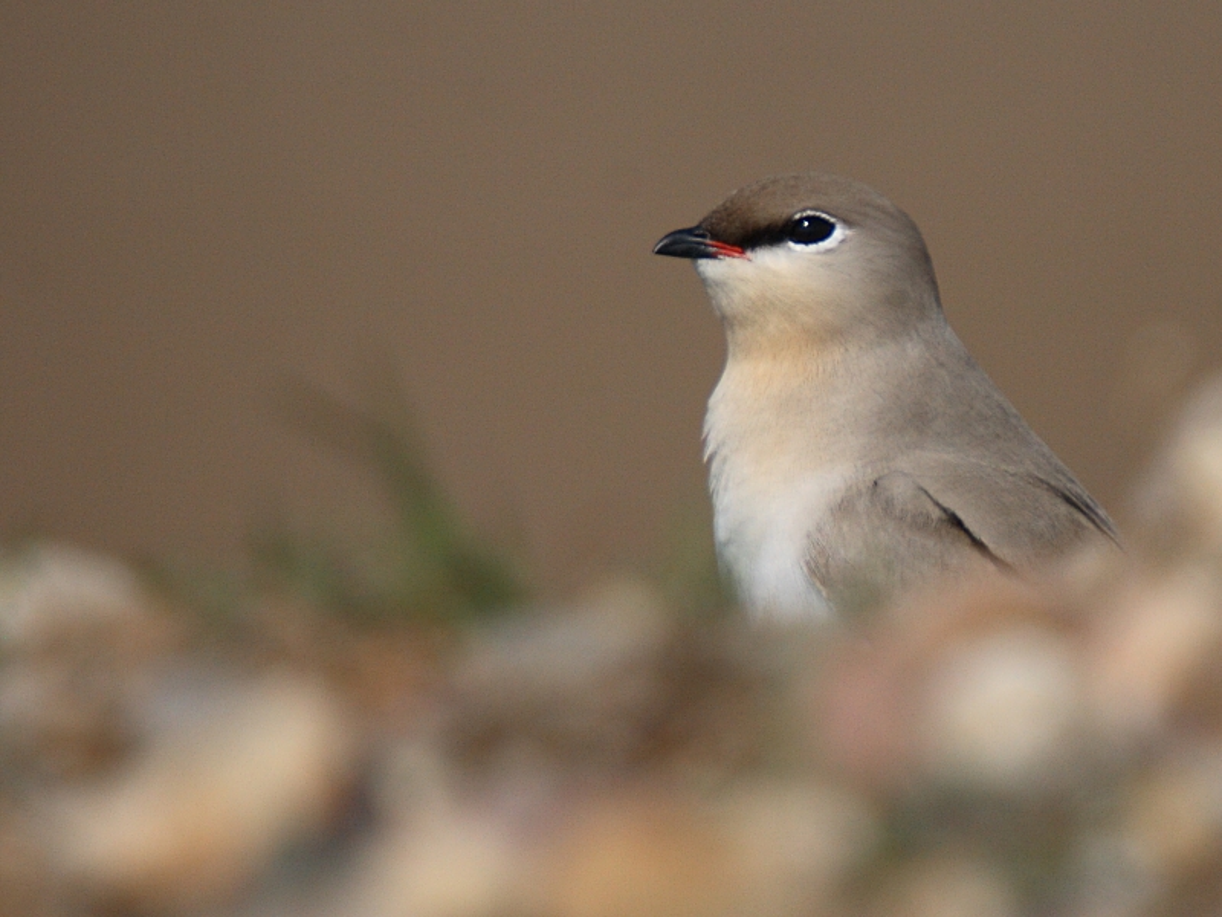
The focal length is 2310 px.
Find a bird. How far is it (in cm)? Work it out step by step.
Location: (860, 411)
Opposite edges: (737, 191), (952, 576)
Span in pixels = sqrt((952 - 737)**2 + (576 - 191)**2) = 441 px
True span ~ 6.3 cm
Depth = focal length * true span / span in pixels = 2310 * 6.3 / 441 = 33.0 cm
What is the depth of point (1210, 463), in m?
0.186
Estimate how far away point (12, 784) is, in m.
0.176
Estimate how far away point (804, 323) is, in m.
0.347
